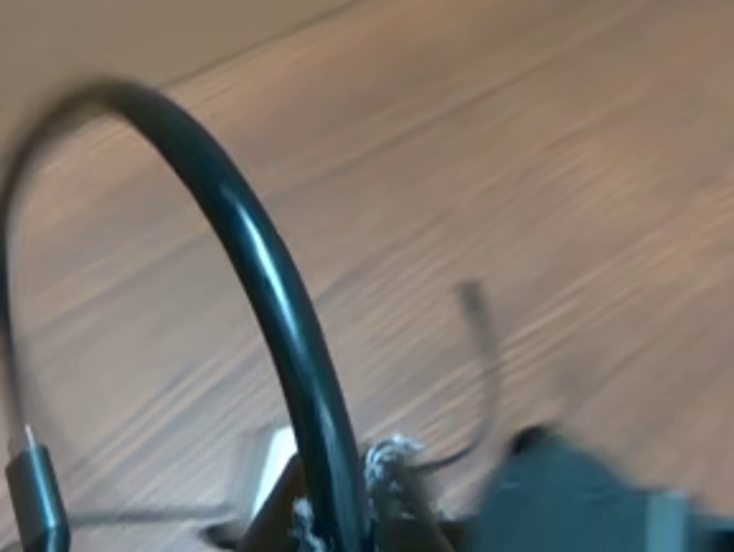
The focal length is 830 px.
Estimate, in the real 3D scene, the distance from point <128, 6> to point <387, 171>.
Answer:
10.4 inches
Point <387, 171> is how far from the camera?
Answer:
29.5 inches
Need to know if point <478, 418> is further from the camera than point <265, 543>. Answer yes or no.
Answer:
yes
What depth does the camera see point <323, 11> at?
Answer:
32.8 inches
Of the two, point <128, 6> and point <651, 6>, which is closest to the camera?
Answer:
point <128, 6>
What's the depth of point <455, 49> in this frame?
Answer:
32.9 inches
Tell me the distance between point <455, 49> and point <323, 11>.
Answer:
5.6 inches
